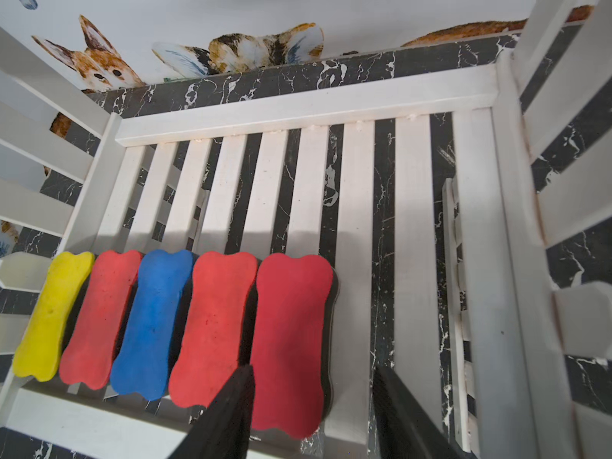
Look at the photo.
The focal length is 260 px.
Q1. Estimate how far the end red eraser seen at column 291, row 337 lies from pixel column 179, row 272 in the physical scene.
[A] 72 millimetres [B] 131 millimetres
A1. [A]

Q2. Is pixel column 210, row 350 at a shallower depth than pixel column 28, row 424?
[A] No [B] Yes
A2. [B]

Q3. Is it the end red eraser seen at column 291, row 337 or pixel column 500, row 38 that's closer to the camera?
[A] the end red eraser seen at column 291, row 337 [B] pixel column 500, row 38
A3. [A]

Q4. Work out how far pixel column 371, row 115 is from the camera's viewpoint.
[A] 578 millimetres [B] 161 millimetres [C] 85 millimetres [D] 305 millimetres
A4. [B]

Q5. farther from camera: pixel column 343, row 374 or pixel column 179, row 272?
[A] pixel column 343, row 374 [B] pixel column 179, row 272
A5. [B]

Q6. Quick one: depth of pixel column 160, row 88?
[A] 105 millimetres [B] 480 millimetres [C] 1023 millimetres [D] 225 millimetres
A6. [B]

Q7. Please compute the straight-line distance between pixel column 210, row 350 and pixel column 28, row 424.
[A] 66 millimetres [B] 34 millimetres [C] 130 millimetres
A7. [C]

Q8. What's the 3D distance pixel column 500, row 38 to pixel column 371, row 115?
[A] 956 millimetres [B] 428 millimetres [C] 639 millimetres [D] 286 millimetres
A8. [D]

